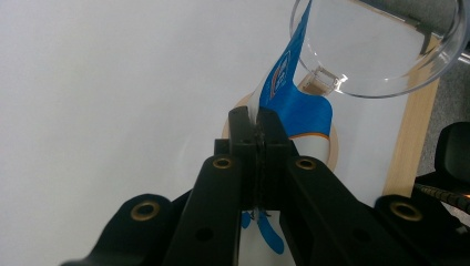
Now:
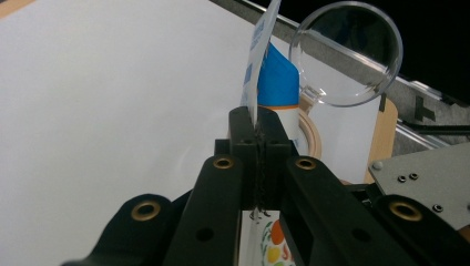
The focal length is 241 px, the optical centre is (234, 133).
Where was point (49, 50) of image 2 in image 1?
[14, 41]
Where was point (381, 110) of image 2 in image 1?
[423, 54]
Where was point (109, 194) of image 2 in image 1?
[112, 201]
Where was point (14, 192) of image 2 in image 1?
[21, 209]
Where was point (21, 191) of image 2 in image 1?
[26, 207]
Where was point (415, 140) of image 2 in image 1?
[462, 62]
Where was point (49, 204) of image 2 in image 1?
[56, 217]
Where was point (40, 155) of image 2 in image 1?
[35, 168]
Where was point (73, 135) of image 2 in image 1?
[64, 141]
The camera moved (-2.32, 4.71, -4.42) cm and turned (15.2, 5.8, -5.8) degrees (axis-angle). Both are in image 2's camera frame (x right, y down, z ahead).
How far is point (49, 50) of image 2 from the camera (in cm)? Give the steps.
Same point in image 1: (14, 41)
Lens distortion: small
Corrected for the turn = (14, 41) rotated by (-15.2, -5.8, 5.8) degrees = (-7, 81)
Parallax in x = -7 - 49 = -56 px
Pixels from centre = -7 - 234 = -241 px
Depth = (focal length * move right - pixels from centre * move ahead) / parallax = (241 * (-2.32) - (-241) * (-4.42)) / (-56) = (-559.12 - 1065.22) / (-56) = -1624.34 / (-56) = 29.0 cm
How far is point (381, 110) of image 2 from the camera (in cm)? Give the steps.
Same point in image 1: (423, 54)
Lens distortion: small
Corrected for the turn = (423, 54) rotated by (-15.2, -5.8, 5.8) degrees = (383, 140)
Parallax in y = 140 - 110 = 30 px
Pixels from centre = 140 - 133 = 7 px
Depth = (focal length * move down - pixels from centre * move ahead) / parallax = (241 * 4.71 - 7 * (-4.42)) / 30 = (1135.11 - (-30.94)) / 30 = 1166.05 / 30 = 38.9 cm
